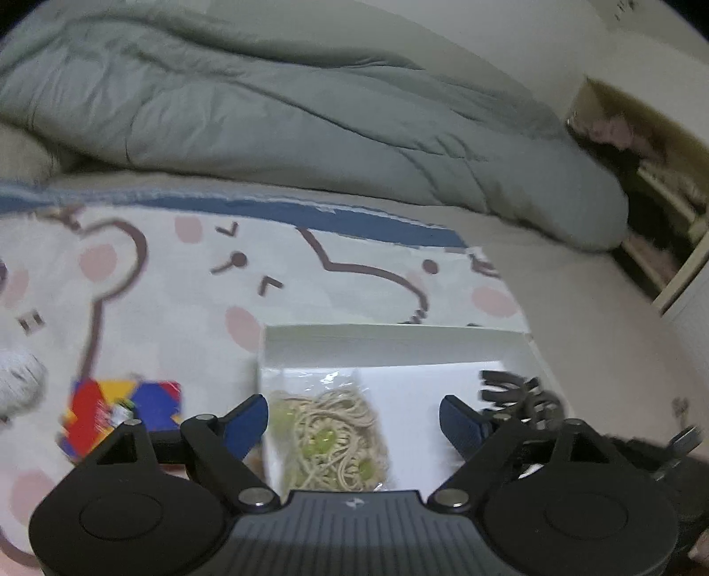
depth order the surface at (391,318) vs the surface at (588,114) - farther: the surface at (588,114)
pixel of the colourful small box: (124,408)
